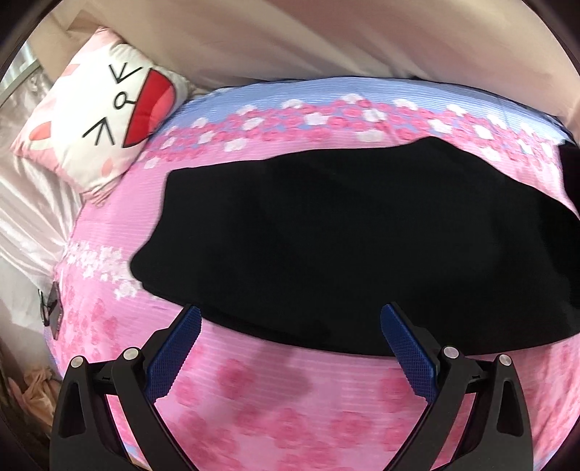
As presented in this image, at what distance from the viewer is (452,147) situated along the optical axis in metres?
0.197

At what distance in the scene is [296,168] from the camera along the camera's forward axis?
0.762 ft

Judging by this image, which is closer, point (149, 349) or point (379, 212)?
point (149, 349)

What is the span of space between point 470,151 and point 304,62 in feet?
1.050

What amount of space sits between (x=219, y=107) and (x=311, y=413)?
0.516m

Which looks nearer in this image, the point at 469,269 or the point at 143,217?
the point at 469,269

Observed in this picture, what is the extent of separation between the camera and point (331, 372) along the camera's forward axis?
6.06 inches

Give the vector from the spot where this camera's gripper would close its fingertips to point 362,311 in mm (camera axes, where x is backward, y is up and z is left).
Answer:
(-35, -19, -57)

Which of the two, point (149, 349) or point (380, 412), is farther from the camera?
point (380, 412)

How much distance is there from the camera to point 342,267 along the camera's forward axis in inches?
7.20

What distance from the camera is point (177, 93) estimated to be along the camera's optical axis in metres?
0.386

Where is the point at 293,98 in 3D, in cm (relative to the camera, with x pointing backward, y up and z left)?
(-34.3, 26.1, -0.4)

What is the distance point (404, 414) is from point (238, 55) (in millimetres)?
565

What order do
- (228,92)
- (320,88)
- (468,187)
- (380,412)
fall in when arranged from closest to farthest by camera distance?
(380,412)
(468,187)
(320,88)
(228,92)

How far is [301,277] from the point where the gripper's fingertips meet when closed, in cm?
5.8

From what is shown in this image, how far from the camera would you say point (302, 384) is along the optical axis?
15.4cm

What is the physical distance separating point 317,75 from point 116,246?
474 mm

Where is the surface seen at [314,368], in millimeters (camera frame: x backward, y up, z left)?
(-158, -100, -18)

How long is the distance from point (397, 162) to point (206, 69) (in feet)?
1.435

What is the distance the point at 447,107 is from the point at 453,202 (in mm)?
235

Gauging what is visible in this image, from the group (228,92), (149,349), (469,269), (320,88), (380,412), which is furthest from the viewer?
(228,92)

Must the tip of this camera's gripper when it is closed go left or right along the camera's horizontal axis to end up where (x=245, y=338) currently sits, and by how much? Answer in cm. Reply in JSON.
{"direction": "left", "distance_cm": 4.0}

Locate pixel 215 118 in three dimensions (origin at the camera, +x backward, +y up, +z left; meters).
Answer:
(-0.374, 0.245, 0.149)

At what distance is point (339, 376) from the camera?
0.151 meters

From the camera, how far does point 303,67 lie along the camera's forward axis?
328mm

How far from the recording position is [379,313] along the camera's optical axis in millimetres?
162

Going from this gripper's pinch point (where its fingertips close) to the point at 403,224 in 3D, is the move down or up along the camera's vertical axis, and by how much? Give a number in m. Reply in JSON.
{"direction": "up", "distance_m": 0.052}
